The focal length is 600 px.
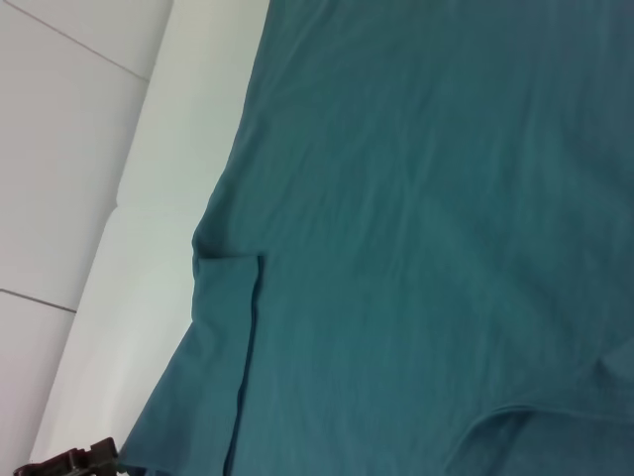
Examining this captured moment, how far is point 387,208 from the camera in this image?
16.98 inches

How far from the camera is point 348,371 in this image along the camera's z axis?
406 millimetres

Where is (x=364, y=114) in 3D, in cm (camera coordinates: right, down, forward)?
(3.4, -10.3, 49.3)

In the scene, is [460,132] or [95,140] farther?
[95,140]

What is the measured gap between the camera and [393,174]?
0.439 meters

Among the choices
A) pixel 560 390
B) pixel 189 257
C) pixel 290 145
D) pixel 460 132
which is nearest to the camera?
pixel 560 390

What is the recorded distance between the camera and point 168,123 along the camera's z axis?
0.837 meters

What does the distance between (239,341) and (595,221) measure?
30.9cm

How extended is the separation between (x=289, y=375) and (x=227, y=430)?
77mm

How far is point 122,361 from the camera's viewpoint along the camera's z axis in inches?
26.82

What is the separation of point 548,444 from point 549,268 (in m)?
0.088

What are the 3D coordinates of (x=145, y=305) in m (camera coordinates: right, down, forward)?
(-0.203, 0.075, 0.687)

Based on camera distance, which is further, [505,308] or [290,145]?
[290,145]

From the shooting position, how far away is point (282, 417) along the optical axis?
0.440 m

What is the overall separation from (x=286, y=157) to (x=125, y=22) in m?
0.553

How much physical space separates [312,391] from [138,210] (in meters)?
0.475

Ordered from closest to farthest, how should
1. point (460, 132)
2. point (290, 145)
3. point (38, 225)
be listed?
point (460, 132)
point (290, 145)
point (38, 225)

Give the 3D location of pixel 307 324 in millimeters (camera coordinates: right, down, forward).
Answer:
(-12, 64, 455)

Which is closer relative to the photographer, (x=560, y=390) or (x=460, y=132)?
(x=560, y=390)

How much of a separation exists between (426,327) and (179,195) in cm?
43.8

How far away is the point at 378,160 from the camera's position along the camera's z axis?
1.503ft

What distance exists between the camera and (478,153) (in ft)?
1.259

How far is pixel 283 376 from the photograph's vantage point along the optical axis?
45.6 cm
